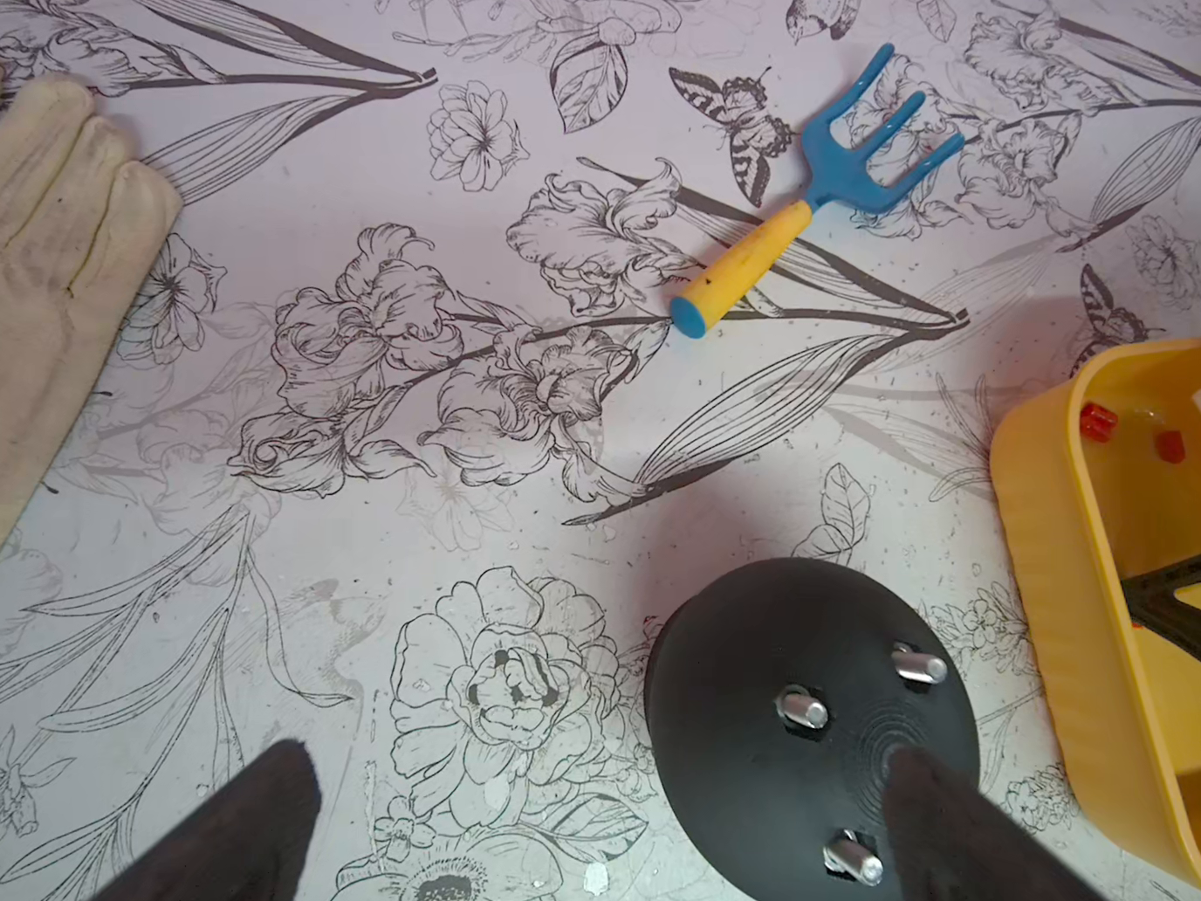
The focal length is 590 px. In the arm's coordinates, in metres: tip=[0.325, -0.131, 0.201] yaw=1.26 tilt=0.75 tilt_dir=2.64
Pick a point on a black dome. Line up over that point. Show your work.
Black dome: at (747, 794)
Where the gripper would land: (533, 672)
Error right in the image ≈ 0.061 m
Error up in the image ≈ -0.027 m
Image right, in the arm's axes = (cos(yaw), sin(yaw)) = (cos(1.26), sin(1.26)) = (0.306, 0.952)
Image up, in the arm's axes = (-sin(yaw), cos(yaw)) = (-0.952, 0.306)
Move = error right · image right + error up · image up = 0.061 · (0.306, 0.952) + (-0.027) · (-0.952, 0.306) = (0.044, 0.050) m
New position = tip + move = (0.325, -0.131) + (0.044, 0.050) = (0.369, -0.081) m
Distance to move = √(0.044² + 0.050²) = 0.067 m
Lined up before moving (within 0.02 m)? 0.067 ≥ 0.02, so no
